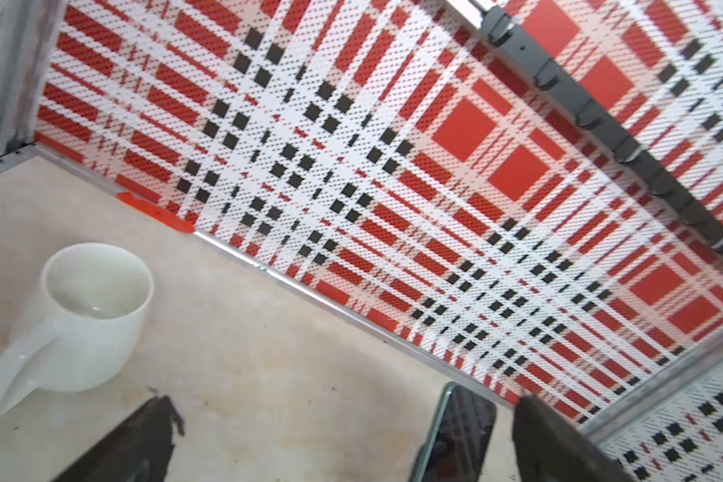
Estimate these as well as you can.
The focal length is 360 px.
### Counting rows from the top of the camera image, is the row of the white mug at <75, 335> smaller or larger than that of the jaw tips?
smaller

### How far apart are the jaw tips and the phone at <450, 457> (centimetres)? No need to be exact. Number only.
28

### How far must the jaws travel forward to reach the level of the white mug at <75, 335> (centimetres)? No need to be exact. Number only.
14

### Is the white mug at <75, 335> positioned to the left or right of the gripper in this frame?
left

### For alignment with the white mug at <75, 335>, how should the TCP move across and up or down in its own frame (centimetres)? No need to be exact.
left: 20 and down: 11

